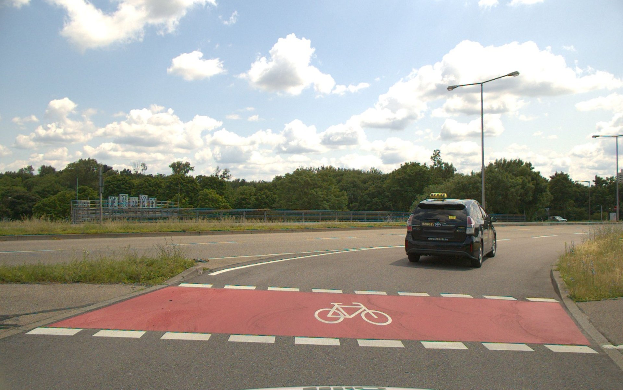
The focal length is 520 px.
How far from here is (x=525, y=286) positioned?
9.81m

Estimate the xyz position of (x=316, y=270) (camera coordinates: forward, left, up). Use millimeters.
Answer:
(10862, 4, -1552)

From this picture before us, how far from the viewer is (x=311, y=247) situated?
16.1 metres

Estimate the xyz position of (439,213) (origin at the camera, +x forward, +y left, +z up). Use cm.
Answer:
(1204, -282, -48)

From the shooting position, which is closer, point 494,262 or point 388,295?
point 388,295

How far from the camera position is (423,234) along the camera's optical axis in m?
12.0

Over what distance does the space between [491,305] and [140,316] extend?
16.4 ft

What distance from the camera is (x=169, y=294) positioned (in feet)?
25.6

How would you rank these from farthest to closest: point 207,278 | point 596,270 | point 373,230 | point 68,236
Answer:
point 373,230, point 68,236, point 596,270, point 207,278

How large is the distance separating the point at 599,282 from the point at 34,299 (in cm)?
896

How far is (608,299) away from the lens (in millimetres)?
8504

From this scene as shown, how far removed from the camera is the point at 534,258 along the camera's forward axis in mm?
14684

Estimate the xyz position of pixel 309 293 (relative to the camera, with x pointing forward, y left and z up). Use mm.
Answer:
(8266, 108, -1533)

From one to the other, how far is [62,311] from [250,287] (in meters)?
3.04

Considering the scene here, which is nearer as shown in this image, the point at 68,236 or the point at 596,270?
the point at 596,270

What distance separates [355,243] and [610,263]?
8485mm

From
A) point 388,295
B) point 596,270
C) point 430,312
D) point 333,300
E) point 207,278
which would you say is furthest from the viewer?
point 596,270

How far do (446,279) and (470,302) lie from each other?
2.18 metres

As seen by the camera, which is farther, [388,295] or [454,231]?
[454,231]

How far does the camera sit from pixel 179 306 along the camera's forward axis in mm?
7043

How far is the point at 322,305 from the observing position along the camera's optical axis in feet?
25.1

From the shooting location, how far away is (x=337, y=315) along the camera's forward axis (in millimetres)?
6918

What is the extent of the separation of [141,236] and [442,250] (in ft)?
37.0
